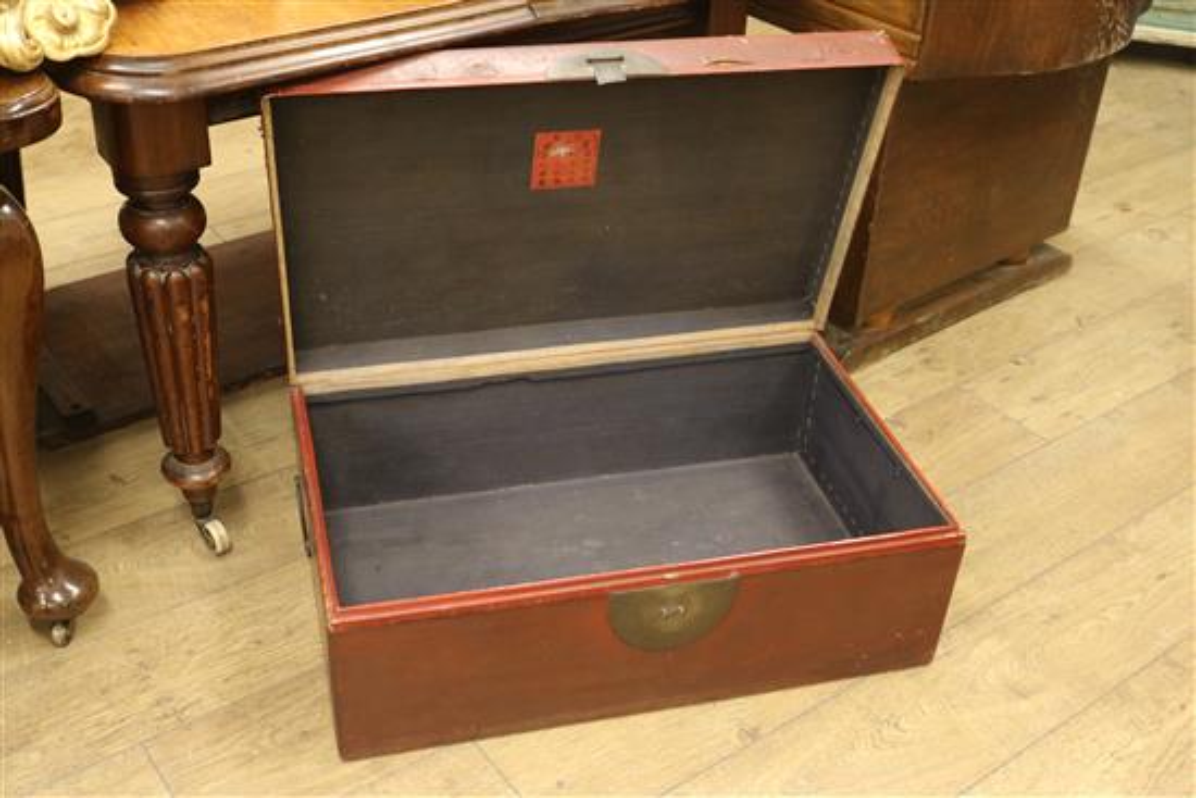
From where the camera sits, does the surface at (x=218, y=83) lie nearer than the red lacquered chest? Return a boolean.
True
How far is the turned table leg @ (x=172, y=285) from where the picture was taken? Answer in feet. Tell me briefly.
Maybe 7.6 ft.
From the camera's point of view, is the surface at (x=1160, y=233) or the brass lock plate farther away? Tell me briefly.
The surface at (x=1160, y=233) is more distant.
